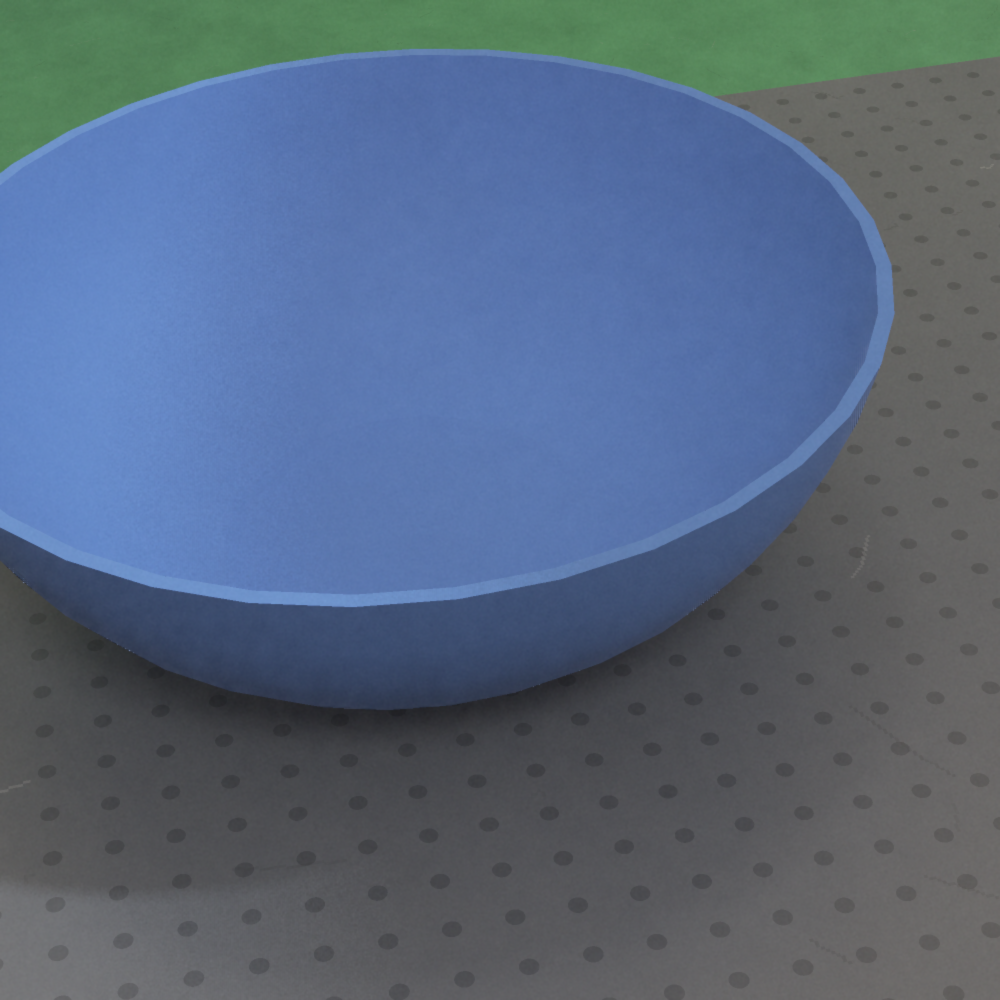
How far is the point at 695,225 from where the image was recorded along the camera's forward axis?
476 mm

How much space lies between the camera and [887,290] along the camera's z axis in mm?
407

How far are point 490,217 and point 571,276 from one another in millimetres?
24

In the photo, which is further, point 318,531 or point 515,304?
point 515,304

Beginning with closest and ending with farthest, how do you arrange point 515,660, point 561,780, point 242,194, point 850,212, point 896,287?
point 515,660 < point 561,780 < point 850,212 < point 242,194 < point 896,287

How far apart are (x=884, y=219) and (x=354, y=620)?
0.26m

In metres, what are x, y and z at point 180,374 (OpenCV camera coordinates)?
(-0.072, -0.028, 0.481)

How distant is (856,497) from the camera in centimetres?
46.4

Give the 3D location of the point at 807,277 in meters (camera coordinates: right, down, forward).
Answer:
(0.064, -0.046, 0.446)

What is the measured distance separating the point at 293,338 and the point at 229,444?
3.3 cm

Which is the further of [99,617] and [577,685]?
[577,685]

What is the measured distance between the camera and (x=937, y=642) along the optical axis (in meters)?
0.43

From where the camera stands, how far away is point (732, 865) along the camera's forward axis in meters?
0.38

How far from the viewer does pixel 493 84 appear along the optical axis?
1.613 ft

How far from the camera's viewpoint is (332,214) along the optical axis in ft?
1.64

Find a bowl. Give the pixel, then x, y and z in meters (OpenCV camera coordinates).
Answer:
(419, 368), at (-0.019, -0.030, 0.496)

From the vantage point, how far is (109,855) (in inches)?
15.44

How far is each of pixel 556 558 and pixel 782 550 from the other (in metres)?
0.05
